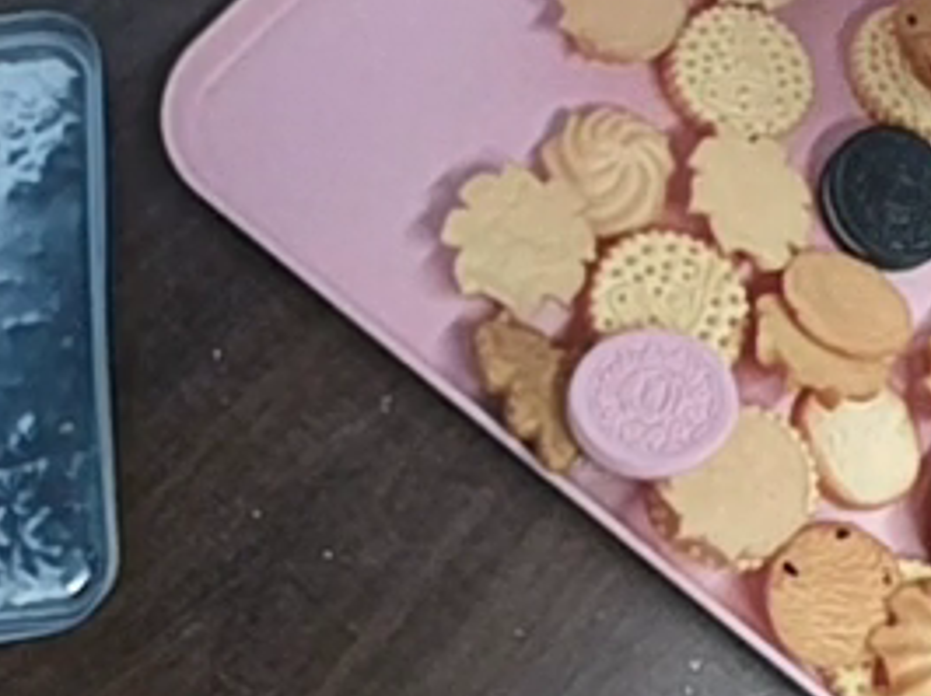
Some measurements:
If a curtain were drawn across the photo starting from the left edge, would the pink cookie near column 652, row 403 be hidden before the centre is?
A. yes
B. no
B. no
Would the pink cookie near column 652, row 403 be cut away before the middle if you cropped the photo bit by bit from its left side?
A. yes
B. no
B. no
